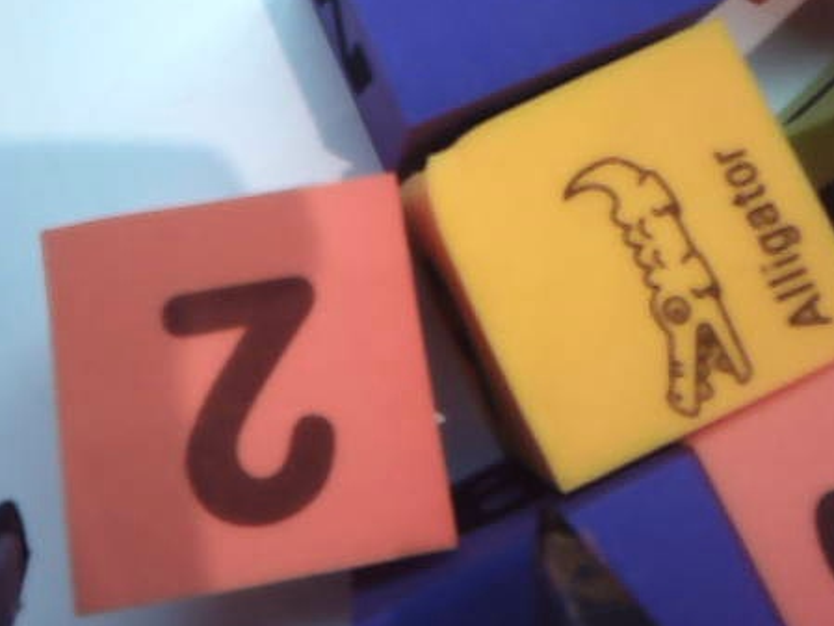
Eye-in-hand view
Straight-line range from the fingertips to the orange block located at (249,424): 0.8 inches.
